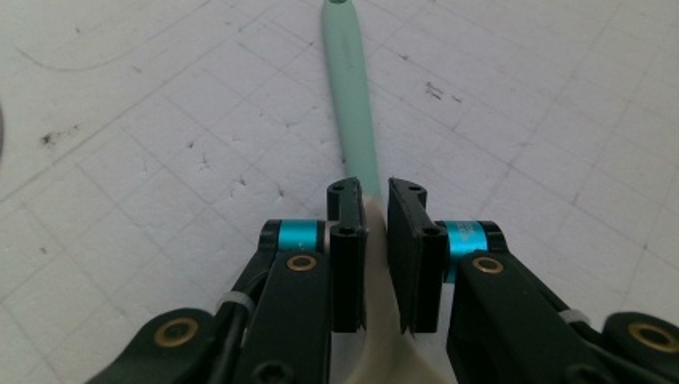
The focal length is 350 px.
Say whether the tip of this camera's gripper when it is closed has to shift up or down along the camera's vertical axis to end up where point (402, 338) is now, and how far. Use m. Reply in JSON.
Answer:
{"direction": "down", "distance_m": 0.029}

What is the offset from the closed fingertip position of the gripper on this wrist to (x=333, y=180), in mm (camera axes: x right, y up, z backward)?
(-12, 12, -8)

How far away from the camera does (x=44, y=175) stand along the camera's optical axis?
0.121 m

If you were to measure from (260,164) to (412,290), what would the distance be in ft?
0.240

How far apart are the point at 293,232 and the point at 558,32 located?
158 millimetres

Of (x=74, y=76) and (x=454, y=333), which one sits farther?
(x=74, y=76)

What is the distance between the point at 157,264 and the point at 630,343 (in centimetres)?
11.5

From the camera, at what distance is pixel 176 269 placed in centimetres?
10.7

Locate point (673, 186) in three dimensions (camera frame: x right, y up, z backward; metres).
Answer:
(0.118, 0.002, -0.123)

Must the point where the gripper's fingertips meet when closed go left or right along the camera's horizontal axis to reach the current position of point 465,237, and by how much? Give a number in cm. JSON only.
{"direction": "right", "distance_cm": 1.8}

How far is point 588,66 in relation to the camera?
0.148 m

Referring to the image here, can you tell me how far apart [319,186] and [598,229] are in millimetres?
94

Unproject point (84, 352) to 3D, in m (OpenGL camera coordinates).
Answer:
(-0.072, -0.045, -0.097)

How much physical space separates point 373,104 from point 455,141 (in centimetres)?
3.4

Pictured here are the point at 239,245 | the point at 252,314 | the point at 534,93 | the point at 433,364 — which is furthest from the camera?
the point at 534,93

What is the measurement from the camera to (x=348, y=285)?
74mm

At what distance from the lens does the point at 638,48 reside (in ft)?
0.502

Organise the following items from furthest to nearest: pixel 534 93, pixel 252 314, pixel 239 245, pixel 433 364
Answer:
pixel 534 93
pixel 239 245
pixel 433 364
pixel 252 314

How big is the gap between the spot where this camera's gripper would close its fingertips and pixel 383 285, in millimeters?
29

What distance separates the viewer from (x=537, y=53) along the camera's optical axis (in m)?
0.151

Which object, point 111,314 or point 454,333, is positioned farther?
point 111,314

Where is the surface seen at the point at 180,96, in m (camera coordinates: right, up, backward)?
(-0.063, 0.038, -0.138)

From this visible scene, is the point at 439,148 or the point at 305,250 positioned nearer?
the point at 305,250

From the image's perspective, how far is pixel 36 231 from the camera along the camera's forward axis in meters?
0.112

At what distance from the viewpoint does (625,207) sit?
119mm

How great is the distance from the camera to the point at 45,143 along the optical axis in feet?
0.418

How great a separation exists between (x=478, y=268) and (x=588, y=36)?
151 millimetres
